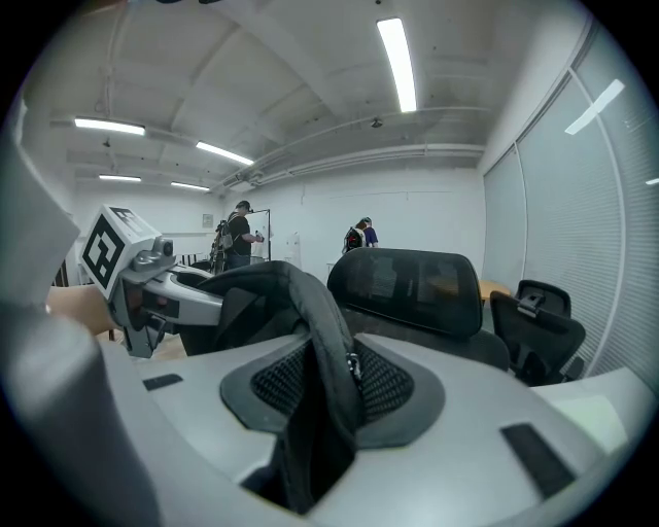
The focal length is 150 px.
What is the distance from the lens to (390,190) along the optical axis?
9.037ft

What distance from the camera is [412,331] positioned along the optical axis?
12.10 inches

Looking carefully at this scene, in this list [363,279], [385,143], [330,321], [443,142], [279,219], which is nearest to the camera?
[330,321]

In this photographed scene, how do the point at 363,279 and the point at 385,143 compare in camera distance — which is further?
the point at 385,143

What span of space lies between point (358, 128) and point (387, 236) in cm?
217.2

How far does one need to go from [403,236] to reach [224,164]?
4.956 meters

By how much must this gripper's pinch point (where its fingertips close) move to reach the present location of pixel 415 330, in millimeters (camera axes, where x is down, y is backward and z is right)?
(106, -197, 188)

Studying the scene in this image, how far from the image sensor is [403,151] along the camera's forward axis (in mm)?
2141

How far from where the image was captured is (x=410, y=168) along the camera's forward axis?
99.76 inches

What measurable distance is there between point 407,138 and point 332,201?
198.5 cm

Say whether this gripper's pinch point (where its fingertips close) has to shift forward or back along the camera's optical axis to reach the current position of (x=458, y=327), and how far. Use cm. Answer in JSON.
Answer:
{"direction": "forward", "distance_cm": 12.4}

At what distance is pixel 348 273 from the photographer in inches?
15.92

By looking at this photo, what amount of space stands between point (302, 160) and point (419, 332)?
13.018 ft

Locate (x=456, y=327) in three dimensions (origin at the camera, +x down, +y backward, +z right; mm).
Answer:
(131, -235, 233)

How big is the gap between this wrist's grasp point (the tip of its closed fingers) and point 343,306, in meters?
0.335

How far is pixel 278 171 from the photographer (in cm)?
358.9

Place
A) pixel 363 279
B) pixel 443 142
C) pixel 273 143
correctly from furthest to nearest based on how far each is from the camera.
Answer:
1. pixel 273 143
2. pixel 443 142
3. pixel 363 279

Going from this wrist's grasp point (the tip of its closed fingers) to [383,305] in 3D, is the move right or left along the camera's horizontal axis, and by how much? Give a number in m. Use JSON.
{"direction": "right", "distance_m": 0.128}

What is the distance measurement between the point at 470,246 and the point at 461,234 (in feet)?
0.818

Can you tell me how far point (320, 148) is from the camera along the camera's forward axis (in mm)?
2985

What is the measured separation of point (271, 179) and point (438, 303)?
4436 mm

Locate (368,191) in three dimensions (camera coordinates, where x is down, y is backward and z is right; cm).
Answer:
(-137.1, -296.5, 69.2)

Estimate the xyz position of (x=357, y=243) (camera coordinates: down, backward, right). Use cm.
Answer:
(-23.0, -220.4, 34.2)

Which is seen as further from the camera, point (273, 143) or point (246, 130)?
point (273, 143)

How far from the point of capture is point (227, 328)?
0.113 meters

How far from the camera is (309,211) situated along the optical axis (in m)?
3.635

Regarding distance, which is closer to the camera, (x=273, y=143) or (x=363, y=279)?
(x=363, y=279)
